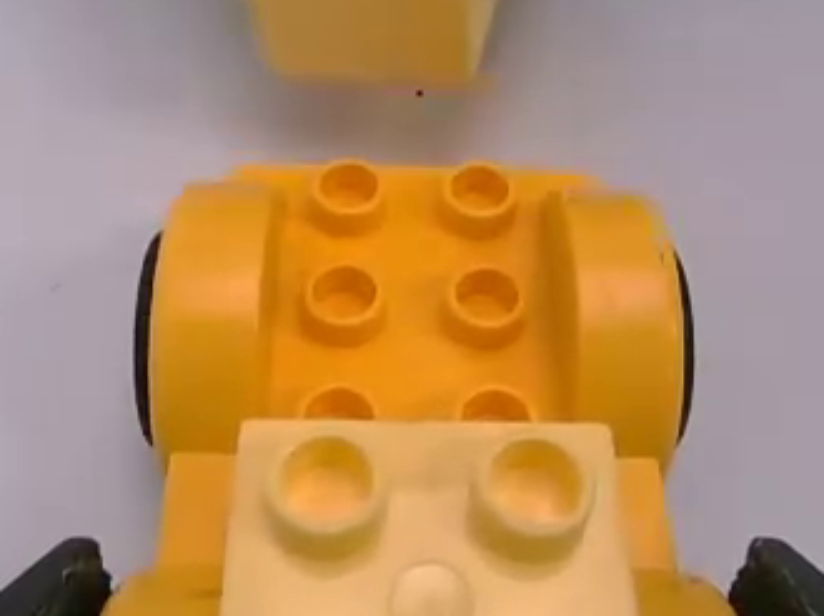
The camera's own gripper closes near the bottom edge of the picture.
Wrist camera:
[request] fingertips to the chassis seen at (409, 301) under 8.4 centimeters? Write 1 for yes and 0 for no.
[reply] 1
